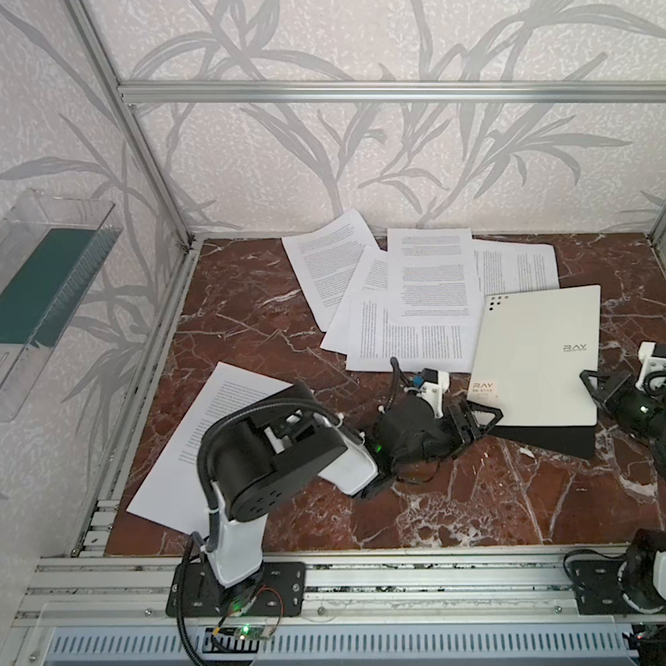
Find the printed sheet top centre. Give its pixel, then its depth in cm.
(429, 273), 116.3 cm
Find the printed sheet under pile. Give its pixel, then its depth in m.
(367, 273), 1.159 m
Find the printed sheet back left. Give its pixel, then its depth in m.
(326, 251), 1.215 m
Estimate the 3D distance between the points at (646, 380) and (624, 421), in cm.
7.0
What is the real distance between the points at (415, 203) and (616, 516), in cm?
77.0
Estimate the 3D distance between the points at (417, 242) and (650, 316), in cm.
55.5
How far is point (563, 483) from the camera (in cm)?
86.1
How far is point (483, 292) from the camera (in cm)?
113.2
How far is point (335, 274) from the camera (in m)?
1.167
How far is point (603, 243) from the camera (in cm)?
123.8
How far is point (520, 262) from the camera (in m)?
1.187
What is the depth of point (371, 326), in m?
1.069
